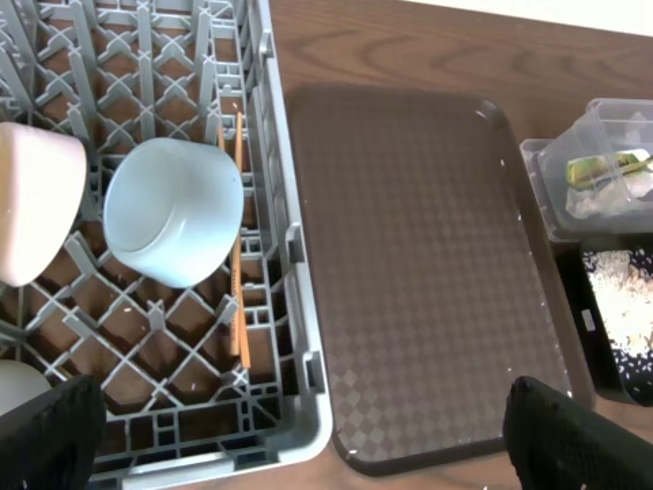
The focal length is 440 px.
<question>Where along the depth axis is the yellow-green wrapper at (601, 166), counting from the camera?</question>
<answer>50.1 cm</answer>
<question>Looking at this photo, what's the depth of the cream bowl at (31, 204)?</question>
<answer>26.9 cm</answer>
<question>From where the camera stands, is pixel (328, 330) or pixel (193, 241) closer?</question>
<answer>Pixel (193, 241)</answer>
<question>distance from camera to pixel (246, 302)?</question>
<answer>39.9 cm</answer>
